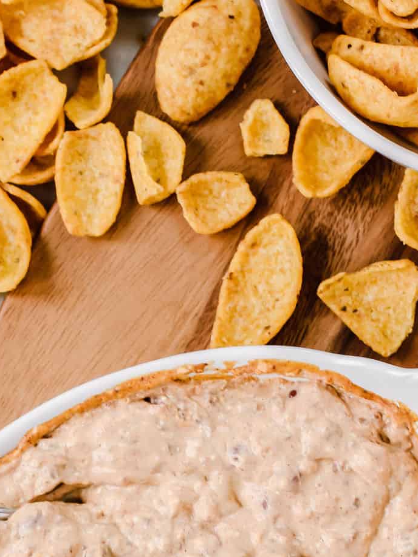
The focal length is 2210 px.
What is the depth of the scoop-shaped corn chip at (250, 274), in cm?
68.0
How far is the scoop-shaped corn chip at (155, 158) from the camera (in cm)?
68.3
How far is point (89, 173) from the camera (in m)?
0.68
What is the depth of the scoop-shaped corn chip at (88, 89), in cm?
69.0
